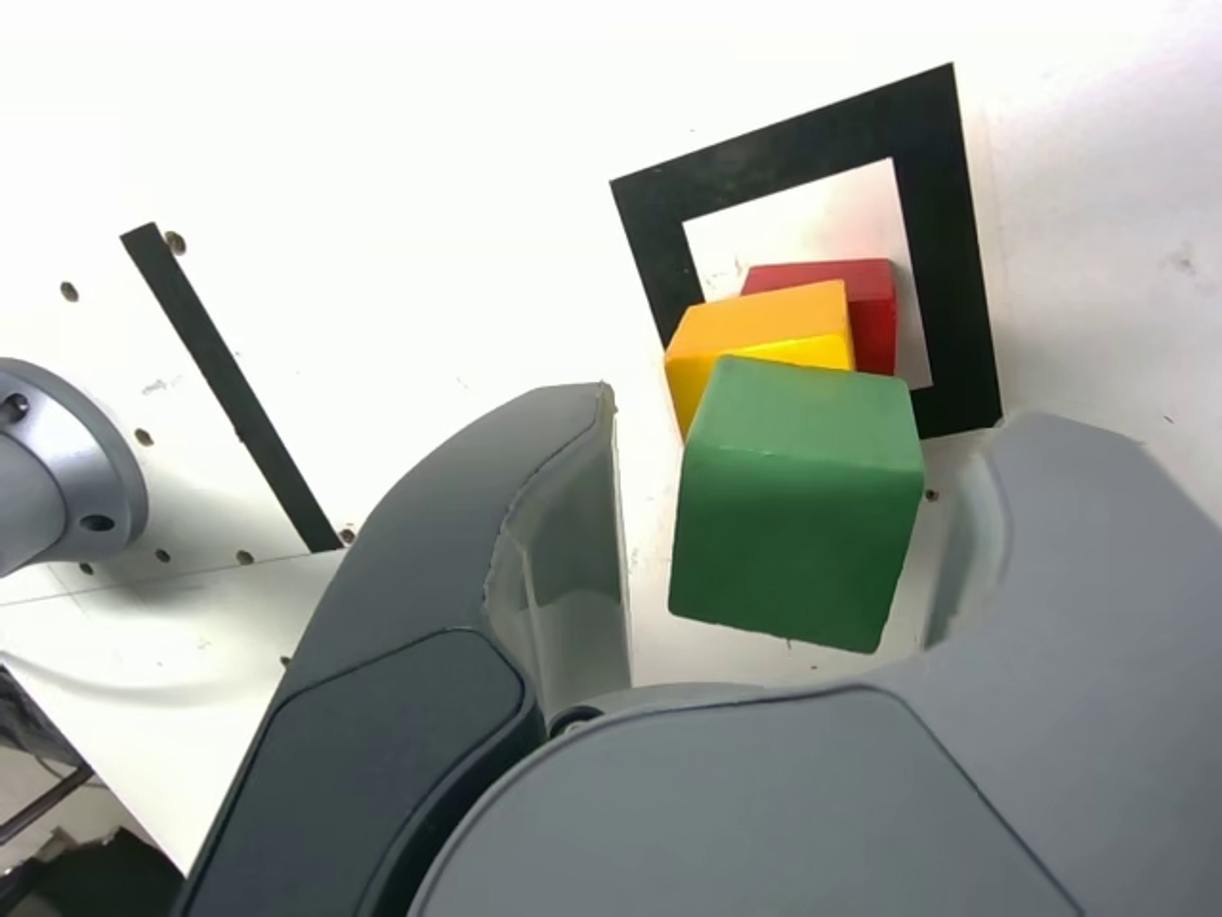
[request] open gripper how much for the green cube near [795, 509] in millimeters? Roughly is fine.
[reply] 39 mm
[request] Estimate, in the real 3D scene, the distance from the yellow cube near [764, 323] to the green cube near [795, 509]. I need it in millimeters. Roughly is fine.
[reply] 58 mm
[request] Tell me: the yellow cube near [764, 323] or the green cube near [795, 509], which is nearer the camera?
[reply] The green cube
